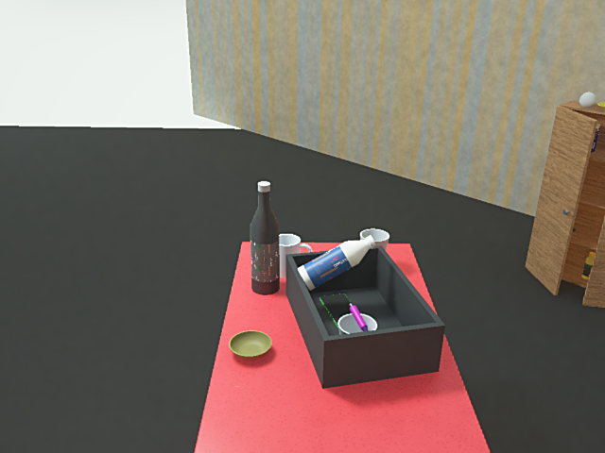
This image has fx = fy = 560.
Work out how far the bottle at 335,261 is from the camera's viewpoint.
4.4 feet

How far from point 311,350 is the bowl at 250,344?
0.5 feet

Check whether the distance from the camera to the bowl at 250,344 exceeds 3 feet. Return a boolean.
true

How far off is the bottle at 335,261 from point 416,363?
1.0 feet

